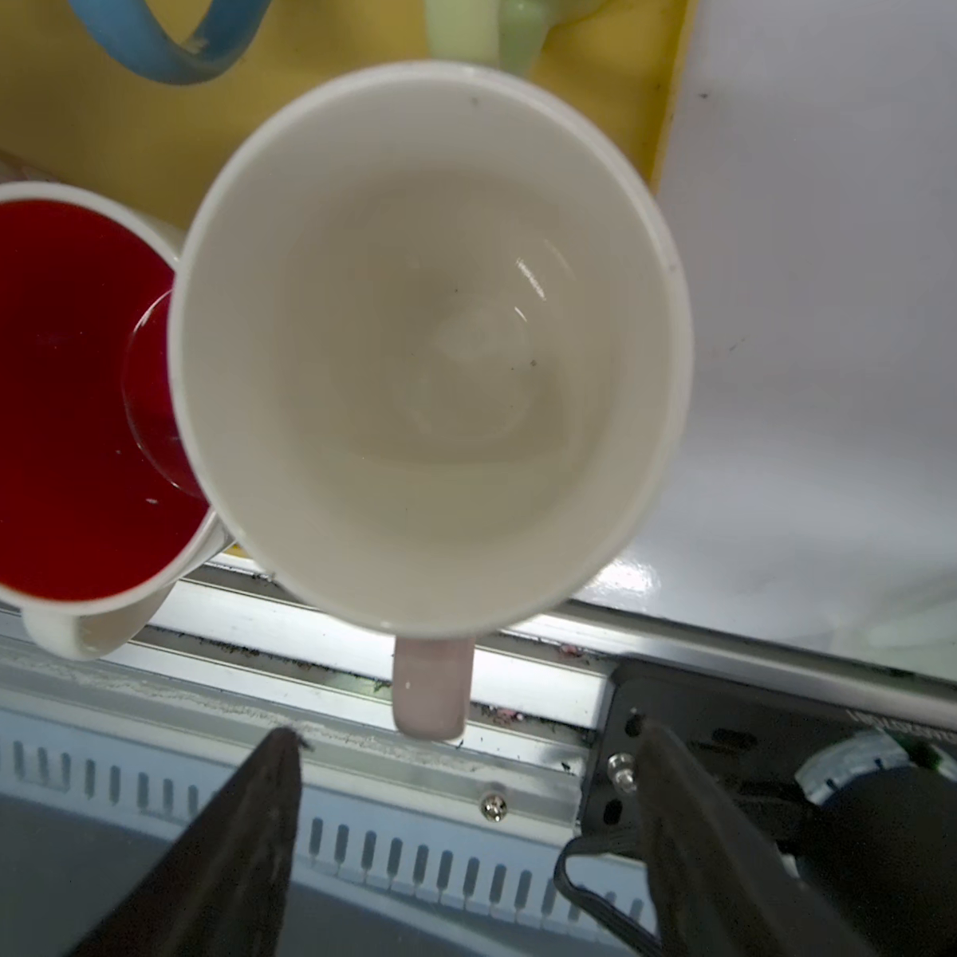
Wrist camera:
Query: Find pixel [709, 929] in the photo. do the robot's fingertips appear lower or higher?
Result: Higher.
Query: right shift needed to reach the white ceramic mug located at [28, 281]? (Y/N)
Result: N
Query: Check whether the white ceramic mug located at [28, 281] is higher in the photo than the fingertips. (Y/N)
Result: Y.
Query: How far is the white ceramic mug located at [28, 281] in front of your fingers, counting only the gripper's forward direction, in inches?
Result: Roughly 3.0 in.
